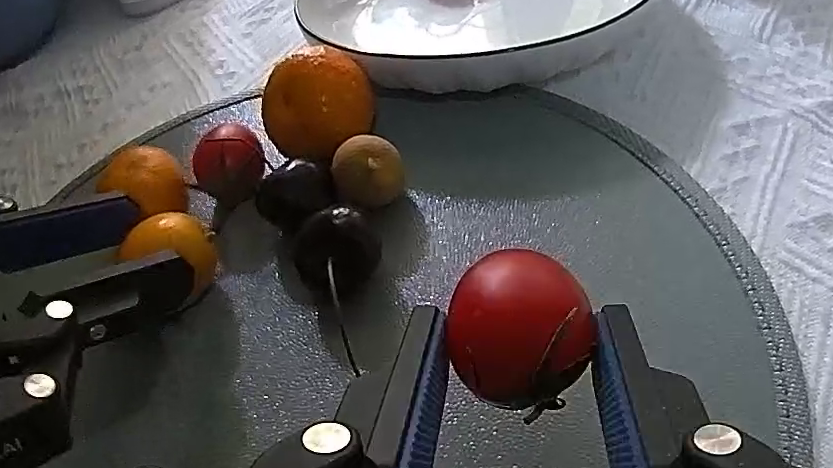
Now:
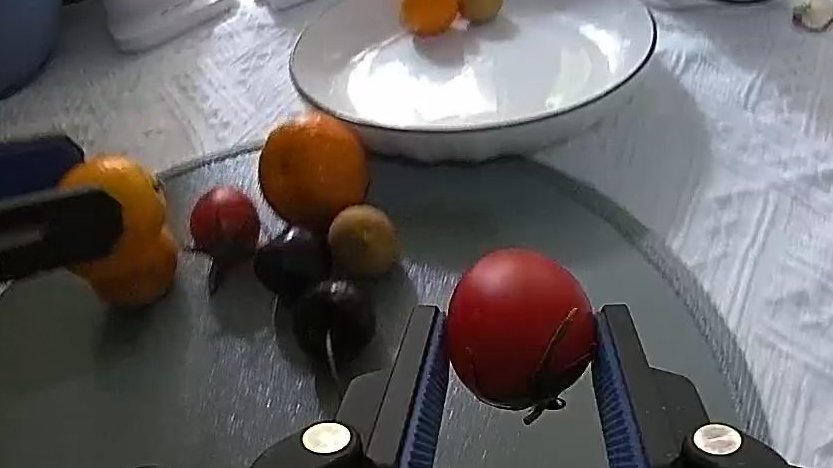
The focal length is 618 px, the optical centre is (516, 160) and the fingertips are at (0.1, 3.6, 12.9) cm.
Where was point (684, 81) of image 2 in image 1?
[697, 16]
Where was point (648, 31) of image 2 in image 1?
out of view
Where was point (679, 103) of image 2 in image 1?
[692, 36]
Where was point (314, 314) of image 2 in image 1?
[316, 241]
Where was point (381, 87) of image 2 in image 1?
[387, 27]
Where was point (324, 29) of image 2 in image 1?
out of view
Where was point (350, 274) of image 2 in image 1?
[354, 202]
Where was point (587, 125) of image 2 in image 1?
[599, 54]
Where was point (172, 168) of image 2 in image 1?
[177, 118]
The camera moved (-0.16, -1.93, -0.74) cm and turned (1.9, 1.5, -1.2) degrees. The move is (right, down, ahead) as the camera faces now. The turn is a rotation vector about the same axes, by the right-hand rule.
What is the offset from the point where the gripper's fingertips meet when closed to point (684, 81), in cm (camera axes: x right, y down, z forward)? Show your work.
In image 1: (697, 16)
Lens distortion: too large to triangulate
Depth by eye ≈ 29.9 cm
Right of the camera ≈ 8.4 cm
Down from the camera ≈ -3.9 cm
Offset = (right, down, depth) - fingertips = (8.4, -3.9, 29.9) - (0.1, 3.6, 12.9) = (8.3, -7.5, 17.0) cm
Between the fingers? no
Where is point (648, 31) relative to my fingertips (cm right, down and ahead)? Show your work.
In image 1: out of view, so can't triangulate
Depth by eye ≈ 28.0 cm
Right of the camera ≈ 6.2 cm
Down from the camera ≈ -6.0 cm
Offset = (right, down, depth) - fingertips = (6.2, -6.0, 28.0) - (0.1, 3.6, 12.9) = (6.1, -9.6, 15.1) cm
Between the fingers? no
